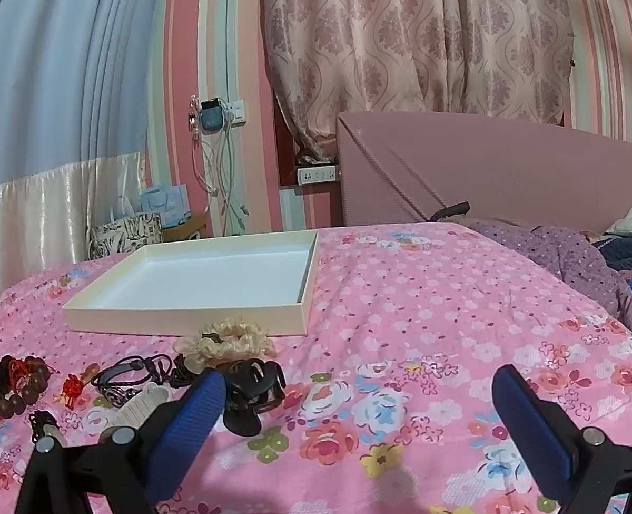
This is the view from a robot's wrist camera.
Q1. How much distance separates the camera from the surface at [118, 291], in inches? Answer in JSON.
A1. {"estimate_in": 17.4}

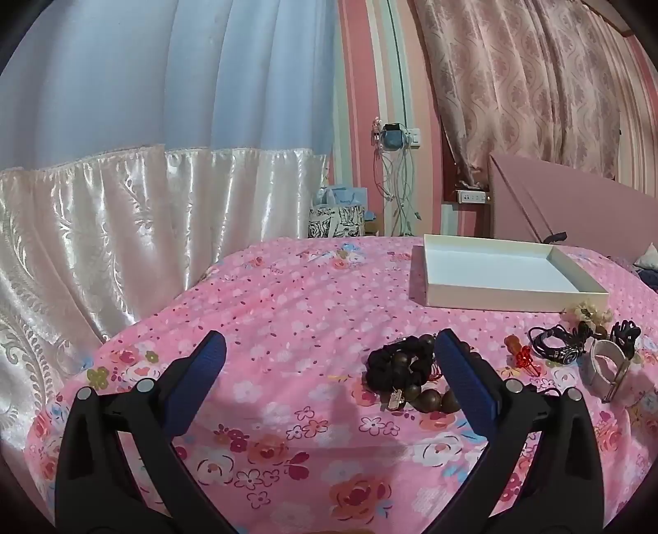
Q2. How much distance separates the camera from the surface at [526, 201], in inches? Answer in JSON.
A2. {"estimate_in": 35.7}

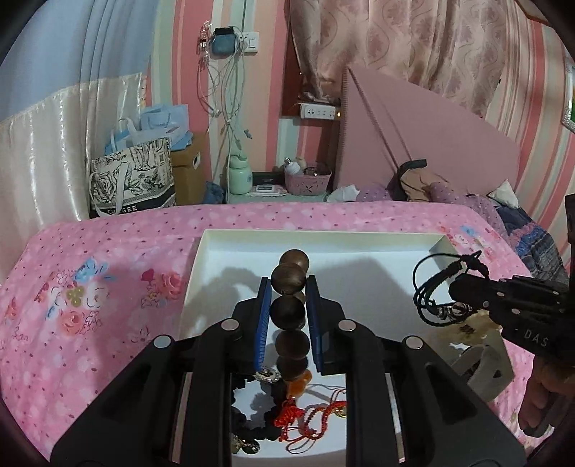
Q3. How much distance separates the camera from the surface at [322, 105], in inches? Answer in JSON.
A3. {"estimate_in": 30.7}

